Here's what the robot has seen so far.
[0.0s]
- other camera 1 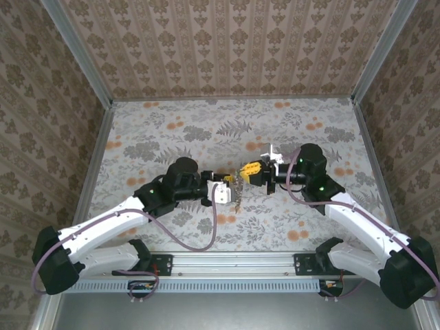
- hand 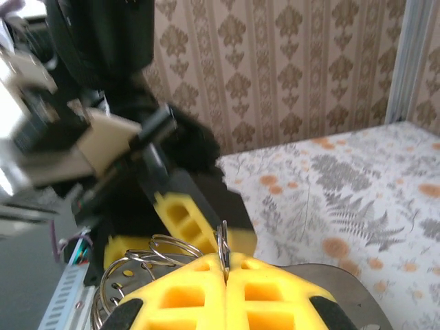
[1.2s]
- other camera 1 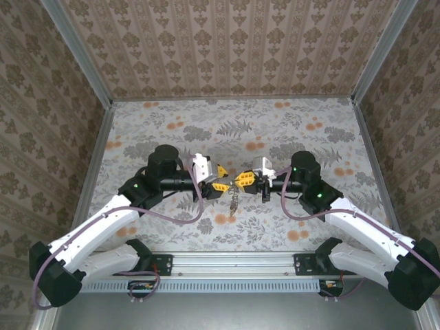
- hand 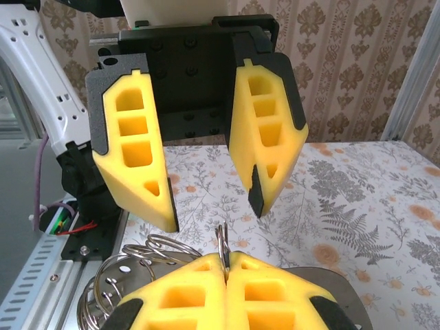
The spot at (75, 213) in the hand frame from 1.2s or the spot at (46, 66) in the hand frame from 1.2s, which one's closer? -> The spot at (46, 66) in the hand frame from 1.2s sits closer.
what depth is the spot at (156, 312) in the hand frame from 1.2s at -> Its depth is about 60 mm.
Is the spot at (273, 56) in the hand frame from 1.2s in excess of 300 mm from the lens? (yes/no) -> No
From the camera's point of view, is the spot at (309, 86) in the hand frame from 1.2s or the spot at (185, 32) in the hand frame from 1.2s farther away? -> The spot at (309, 86) in the hand frame from 1.2s is deeper.
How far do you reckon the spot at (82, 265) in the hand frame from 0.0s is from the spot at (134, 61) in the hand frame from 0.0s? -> The distance is about 426 mm.
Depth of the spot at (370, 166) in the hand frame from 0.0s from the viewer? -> It's about 585 mm away.
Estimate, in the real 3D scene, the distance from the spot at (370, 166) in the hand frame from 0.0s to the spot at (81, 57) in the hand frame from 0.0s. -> About 594 mm.
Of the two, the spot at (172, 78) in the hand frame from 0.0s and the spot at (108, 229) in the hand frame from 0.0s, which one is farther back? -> the spot at (172, 78) in the hand frame from 0.0s
